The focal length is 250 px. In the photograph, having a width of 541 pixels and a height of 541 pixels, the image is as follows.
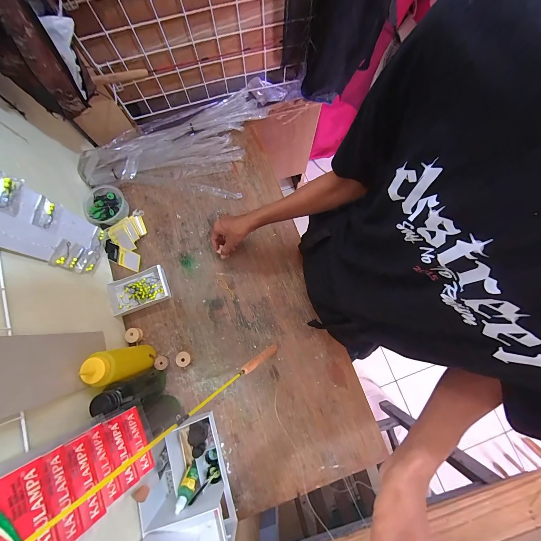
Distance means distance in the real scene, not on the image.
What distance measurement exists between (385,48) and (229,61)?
1.263 feet

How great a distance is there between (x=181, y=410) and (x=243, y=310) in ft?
0.89

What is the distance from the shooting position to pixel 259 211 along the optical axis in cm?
52.9

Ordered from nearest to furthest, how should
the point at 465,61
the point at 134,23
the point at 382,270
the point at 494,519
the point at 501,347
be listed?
the point at 465,61, the point at 501,347, the point at 382,270, the point at 494,519, the point at 134,23

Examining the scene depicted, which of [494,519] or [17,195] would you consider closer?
[17,195]

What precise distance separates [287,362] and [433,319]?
0.39 meters

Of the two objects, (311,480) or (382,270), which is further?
(311,480)

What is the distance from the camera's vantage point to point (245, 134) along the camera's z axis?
73.5 cm

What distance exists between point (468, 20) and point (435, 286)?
21.9 centimetres

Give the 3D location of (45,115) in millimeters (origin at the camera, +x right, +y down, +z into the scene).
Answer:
(-553, -381, 621)

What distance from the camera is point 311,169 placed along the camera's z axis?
1.56 meters

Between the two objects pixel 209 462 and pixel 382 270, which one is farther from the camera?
pixel 209 462

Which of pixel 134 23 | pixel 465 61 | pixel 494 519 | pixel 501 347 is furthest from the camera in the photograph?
pixel 134 23

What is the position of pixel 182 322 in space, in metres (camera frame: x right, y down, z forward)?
(-0.221, 0.130, 0.632)

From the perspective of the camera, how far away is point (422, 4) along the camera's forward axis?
47.14 inches

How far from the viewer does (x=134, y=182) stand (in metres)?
0.69

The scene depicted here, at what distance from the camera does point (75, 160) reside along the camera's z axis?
2.171 ft

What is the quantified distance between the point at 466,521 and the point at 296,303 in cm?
51.0

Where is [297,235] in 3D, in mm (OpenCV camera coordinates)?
(71, -93, 664)

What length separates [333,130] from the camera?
5.084 ft

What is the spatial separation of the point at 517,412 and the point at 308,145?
1097mm

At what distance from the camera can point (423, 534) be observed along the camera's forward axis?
252 mm

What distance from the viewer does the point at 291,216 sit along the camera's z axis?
1.737 feet
